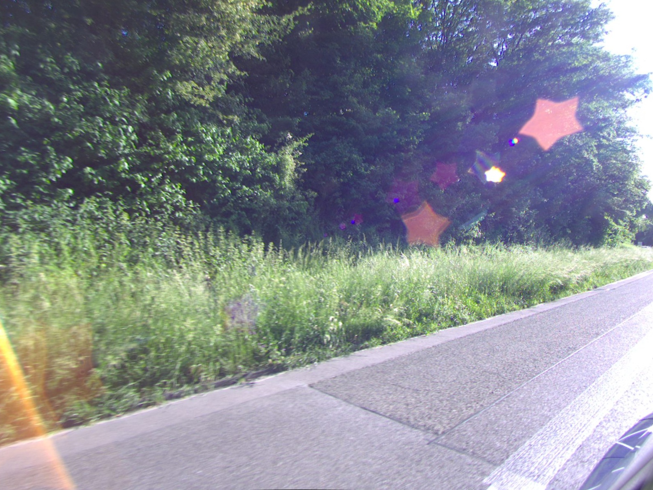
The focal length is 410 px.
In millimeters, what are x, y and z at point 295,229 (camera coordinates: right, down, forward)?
(-837, -394, 10692)

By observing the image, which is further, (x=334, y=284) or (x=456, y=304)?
(x=456, y=304)

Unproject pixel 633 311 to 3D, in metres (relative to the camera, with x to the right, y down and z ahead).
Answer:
(7.07, 1.48, 9.82)

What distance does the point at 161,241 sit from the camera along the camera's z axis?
23.7 feet

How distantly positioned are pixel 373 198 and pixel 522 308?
556 cm

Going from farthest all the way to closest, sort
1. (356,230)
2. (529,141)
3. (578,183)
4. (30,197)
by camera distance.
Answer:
1. (578,183)
2. (529,141)
3. (356,230)
4. (30,197)

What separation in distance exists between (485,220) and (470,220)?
2.55 metres

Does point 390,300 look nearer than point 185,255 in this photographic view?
No

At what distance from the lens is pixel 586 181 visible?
107 feet

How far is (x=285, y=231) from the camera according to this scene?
10271mm

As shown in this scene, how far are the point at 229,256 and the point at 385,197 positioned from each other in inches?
293

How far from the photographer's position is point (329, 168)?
12.5m

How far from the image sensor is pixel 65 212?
21.3 feet

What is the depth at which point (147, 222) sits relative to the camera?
763 centimetres

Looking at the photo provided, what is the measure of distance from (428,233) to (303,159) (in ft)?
20.4

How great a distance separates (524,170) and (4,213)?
23.4m

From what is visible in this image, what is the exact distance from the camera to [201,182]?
9135 mm

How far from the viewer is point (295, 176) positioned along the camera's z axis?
11.4 m

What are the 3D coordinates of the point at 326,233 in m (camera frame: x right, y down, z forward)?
(-0.02, -0.33, 11.70)

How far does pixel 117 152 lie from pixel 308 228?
5408 mm

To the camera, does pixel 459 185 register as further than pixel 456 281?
Yes

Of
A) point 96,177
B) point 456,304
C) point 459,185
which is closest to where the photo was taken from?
point 96,177

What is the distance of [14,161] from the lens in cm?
646
